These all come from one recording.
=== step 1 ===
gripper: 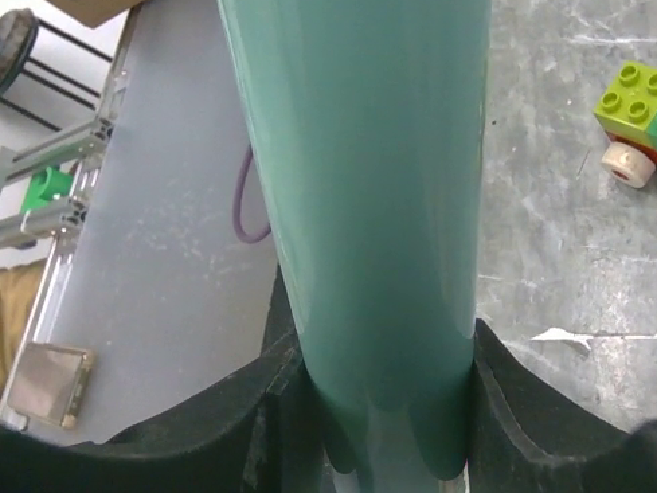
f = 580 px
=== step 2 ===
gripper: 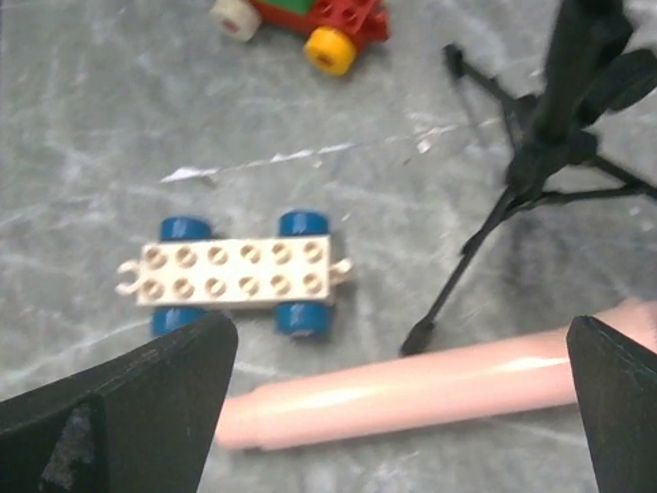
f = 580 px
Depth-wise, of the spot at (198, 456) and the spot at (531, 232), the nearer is the spot at (198, 456).
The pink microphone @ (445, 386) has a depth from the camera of 10.3 inches.
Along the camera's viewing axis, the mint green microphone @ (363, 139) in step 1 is 2.9 inches out.
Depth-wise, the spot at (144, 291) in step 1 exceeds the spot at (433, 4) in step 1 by 21.6 inches.
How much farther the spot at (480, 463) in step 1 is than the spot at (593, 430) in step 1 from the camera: 1.0 inches.
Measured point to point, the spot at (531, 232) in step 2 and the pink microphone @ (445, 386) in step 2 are 3.9 inches apart.
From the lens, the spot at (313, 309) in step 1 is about 3.8 inches away.
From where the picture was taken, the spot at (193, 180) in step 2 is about 13.9 inches away.
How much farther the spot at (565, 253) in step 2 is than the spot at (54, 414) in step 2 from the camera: 8.2 inches.
